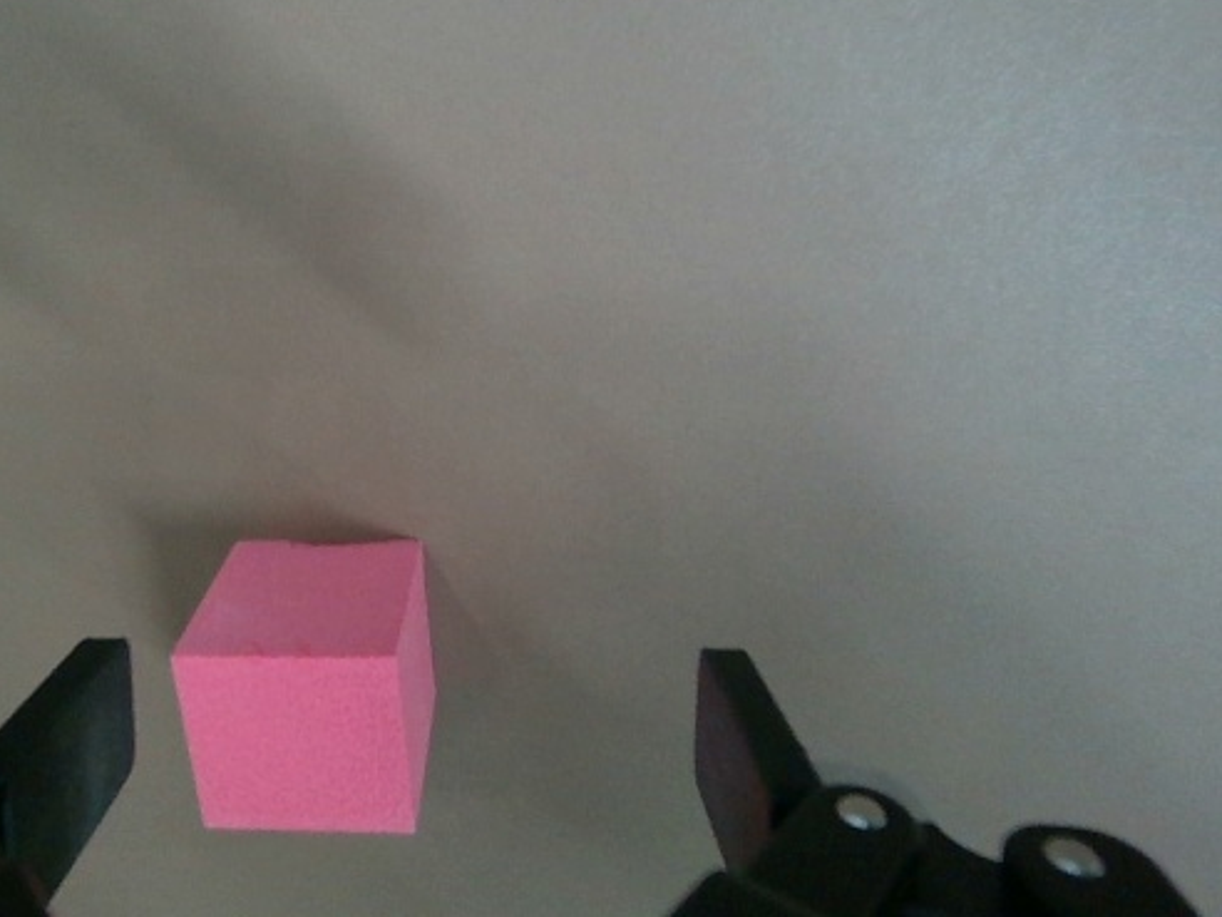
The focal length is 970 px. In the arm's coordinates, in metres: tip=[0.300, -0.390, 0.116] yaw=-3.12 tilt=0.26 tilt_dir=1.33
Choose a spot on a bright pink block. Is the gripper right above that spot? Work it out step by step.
Bright pink block: at (301, 662)
Going straight down, the gripper lands at: (470, 401)
Gap right in the image ≈ -0.040 m
Gap up in the image ≈ -0.047 m
Image right, in the arm's axes = (cos(yaw), sin(yaw)) = (cos(-3.12), sin(-3.12)) = (-1.000, -0.022)
Image up, in the arm's axes = (-sin(yaw), cos(yaw)) = (0.022, -1.000)
Move = gap right * image right + gap up * image up = -0.040 * (-1.000, -0.022) + (-0.047) * (0.022, -1.000) = (0.039, 0.048) m
Target = tip + move = (0.300, -0.390) + (0.039, 0.048) = (0.339, -0.342) m
Length of the move = sqrt(0.039^2 + 0.048^2) = 0.062 m
Lined up (within 0.02 m)? 0.062 >= 0.02, so no
